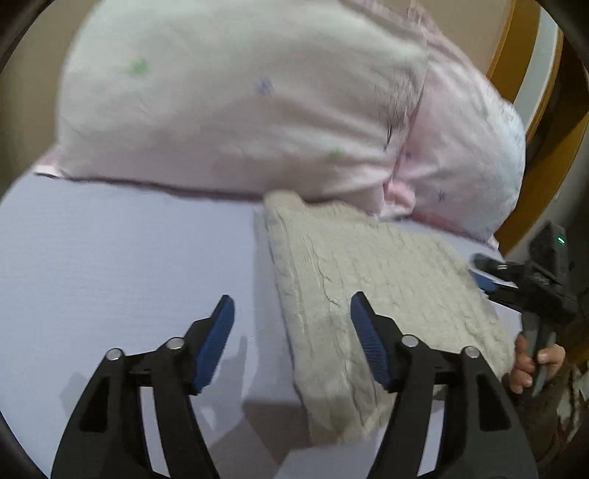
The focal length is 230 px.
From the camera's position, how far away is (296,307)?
147mm

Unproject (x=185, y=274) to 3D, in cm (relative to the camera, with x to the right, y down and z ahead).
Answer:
(-9.1, 2.9, 17.7)

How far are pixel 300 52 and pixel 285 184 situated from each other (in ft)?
0.531

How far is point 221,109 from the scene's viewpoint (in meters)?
0.193

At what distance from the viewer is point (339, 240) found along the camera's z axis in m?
0.207

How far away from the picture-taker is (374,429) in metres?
0.092

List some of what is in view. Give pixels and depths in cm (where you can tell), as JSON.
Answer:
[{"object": "wooden headboard", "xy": [544, 147]}, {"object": "pale lilac bed sheet", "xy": [122, 265], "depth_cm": 15.8}, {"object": "folded beige cable-knit sweater", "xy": [372, 294]}]

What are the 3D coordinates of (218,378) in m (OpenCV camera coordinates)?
(-0.051, 0.095, 0.129)

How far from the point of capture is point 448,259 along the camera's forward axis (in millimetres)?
225

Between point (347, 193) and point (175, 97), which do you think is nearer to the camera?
point (175, 97)

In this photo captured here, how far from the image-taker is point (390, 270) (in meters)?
0.192

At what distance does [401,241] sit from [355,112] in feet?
0.547

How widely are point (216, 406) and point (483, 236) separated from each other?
2.203 ft

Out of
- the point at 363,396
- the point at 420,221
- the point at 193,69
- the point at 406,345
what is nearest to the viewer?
the point at 406,345

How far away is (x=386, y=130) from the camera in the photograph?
28.1cm

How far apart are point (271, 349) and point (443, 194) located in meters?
0.389

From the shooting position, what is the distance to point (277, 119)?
0.715 ft

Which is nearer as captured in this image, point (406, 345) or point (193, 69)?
point (406, 345)
